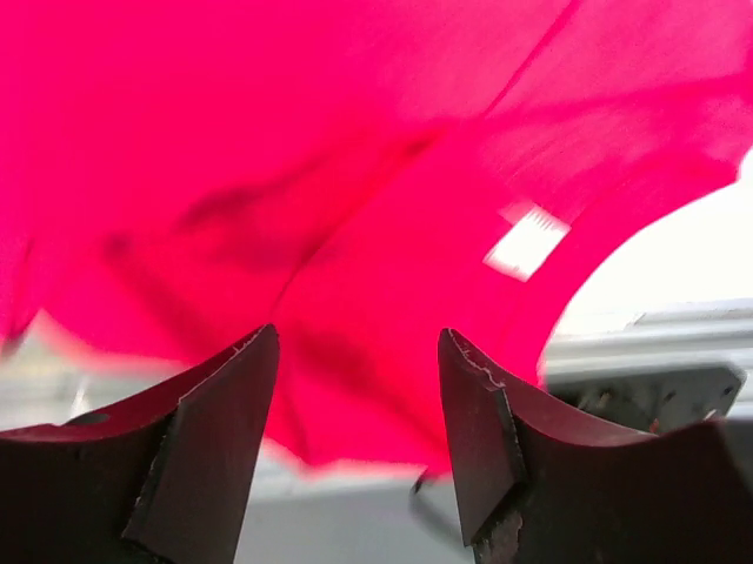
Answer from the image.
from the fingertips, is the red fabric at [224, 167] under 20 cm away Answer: Yes
